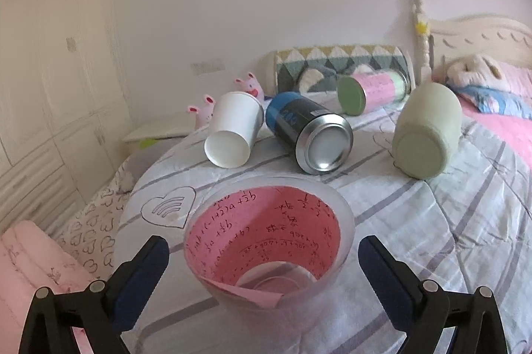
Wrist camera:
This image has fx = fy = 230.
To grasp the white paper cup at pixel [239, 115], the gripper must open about 2.2 in.
